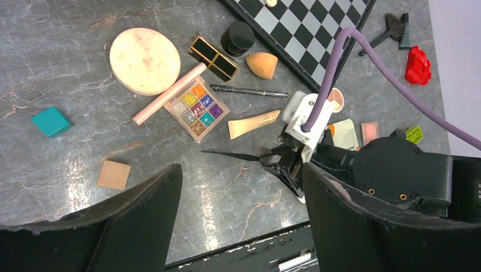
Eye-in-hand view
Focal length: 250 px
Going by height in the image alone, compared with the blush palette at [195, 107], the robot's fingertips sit lower.
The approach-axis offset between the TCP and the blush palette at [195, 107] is 0.180 m.
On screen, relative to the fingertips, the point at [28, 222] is lower.
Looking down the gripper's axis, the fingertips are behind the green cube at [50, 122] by 0.100 m.
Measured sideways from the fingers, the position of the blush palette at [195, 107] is 0.067 m to the left.
